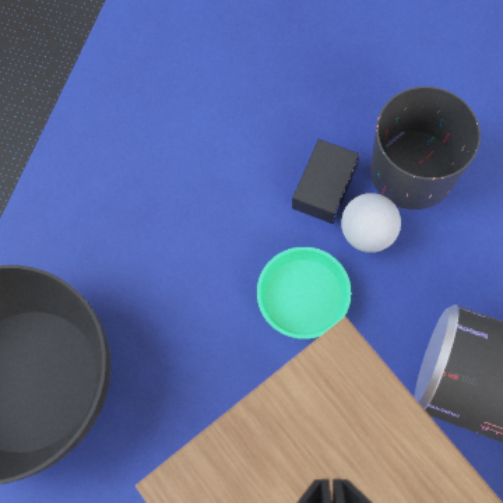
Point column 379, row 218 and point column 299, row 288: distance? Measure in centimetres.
7.9 cm
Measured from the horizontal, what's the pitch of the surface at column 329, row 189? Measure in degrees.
0°
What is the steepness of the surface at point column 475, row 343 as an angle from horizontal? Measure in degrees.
14°
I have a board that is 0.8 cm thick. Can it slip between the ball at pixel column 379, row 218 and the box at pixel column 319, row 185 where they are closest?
no
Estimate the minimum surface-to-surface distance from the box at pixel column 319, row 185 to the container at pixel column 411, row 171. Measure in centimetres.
0.9 cm
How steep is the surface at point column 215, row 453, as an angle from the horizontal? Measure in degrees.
0°
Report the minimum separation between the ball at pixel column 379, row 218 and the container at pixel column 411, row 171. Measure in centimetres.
0.8 cm
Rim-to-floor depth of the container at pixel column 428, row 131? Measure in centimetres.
5.8 cm
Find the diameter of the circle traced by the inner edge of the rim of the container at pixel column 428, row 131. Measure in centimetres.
6.9 cm
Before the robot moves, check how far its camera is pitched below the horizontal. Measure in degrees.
72°
